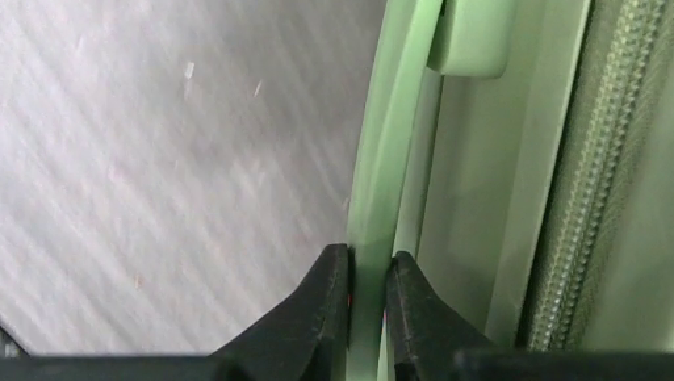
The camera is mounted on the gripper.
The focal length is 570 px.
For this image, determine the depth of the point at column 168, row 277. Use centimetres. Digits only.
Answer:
22.3
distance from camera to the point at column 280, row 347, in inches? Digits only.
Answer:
3.2
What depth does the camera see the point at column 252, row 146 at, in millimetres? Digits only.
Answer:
208
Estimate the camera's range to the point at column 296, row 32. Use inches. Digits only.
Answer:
7.6
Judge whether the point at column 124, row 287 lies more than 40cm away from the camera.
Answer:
no
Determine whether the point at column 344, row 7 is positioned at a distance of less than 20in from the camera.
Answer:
yes
